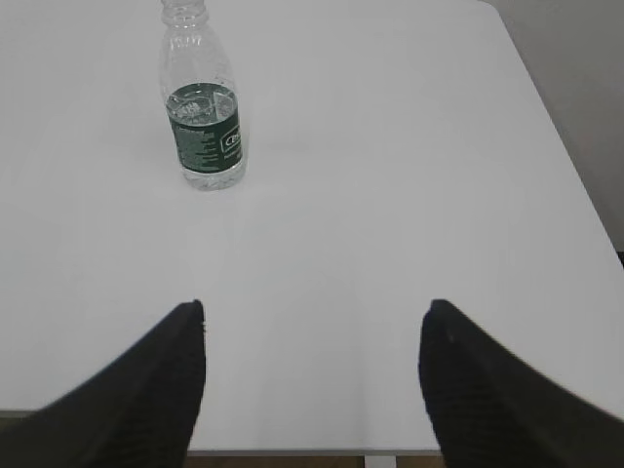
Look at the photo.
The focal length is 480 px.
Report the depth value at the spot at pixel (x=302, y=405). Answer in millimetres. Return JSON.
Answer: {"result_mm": 328}
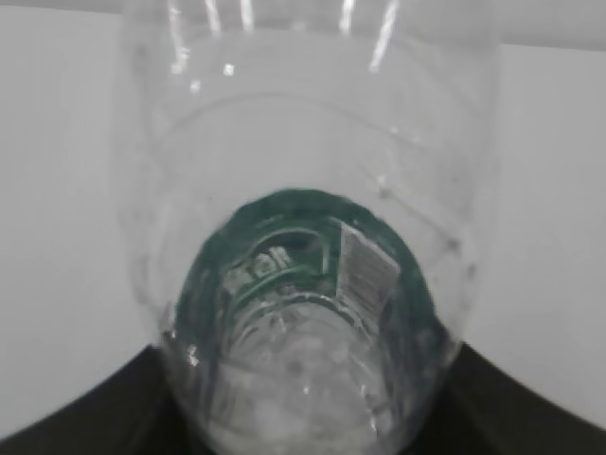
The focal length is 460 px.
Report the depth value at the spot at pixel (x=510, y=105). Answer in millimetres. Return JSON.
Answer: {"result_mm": 329}
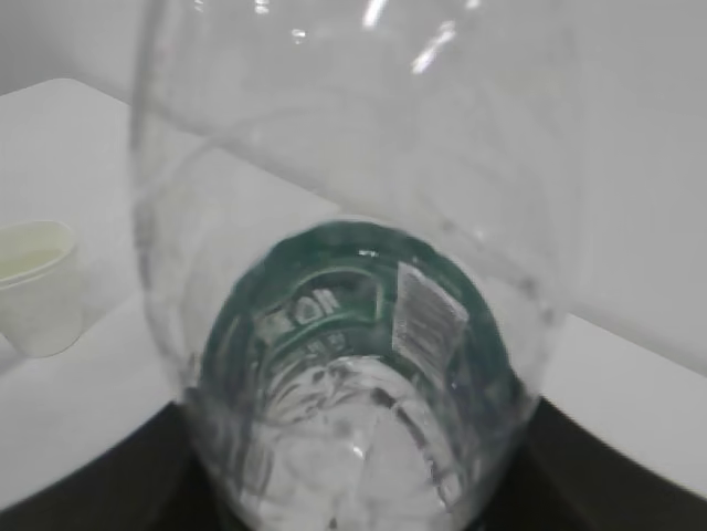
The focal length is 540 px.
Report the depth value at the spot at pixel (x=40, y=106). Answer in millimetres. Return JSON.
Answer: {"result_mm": 753}
